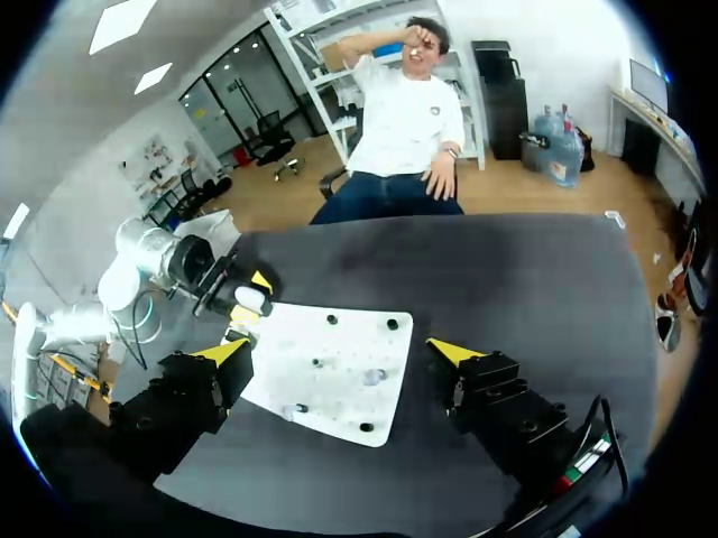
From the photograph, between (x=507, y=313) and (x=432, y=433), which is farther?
(x=507, y=313)

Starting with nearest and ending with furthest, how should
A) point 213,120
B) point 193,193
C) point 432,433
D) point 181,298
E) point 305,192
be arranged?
point 432,433, point 181,298, point 305,192, point 193,193, point 213,120

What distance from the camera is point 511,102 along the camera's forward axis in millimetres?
1149

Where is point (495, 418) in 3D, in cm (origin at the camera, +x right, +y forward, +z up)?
(4.7, 5.1, -4.9)

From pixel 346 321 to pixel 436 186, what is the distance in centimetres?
63.0

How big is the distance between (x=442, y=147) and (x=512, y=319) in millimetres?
837

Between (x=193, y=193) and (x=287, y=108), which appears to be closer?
(x=193, y=193)

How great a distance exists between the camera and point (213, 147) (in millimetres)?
4081

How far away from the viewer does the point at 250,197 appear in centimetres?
292.3

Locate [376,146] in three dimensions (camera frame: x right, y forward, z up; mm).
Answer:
(128, 913, 485)

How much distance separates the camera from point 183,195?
3437 mm

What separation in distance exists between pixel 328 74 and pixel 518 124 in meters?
1.505

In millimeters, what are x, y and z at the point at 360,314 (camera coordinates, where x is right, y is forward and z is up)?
(19, 297, -67)

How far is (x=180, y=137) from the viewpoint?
3.404m

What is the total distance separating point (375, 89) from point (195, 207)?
3365mm

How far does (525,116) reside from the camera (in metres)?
1.161

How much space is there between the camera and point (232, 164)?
4.374 meters

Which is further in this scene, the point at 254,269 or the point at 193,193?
the point at 193,193

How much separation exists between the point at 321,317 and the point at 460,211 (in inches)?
22.83

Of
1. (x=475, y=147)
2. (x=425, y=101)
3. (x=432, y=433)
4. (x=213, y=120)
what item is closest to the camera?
(x=432, y=433)

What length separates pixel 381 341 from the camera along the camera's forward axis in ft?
0.860

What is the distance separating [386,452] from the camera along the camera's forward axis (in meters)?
0.179

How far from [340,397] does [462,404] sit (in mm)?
199
